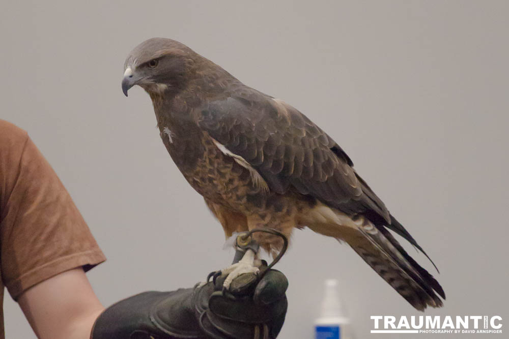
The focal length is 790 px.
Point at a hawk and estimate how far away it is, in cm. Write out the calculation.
Position in the image: (269, 164)
Opposite edges: (126, 58), (440, 299)
Size in pixels = sqrt((440 - 126)^2 + (299 - 58)^2) = 396 px
Physical size: about 50.0 cm
Distance = focal length * physical size / size in pixels = 790 * 50.0 / 396 = 99.7 cm
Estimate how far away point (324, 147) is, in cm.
105.3
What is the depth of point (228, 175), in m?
0.98
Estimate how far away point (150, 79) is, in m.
0.96
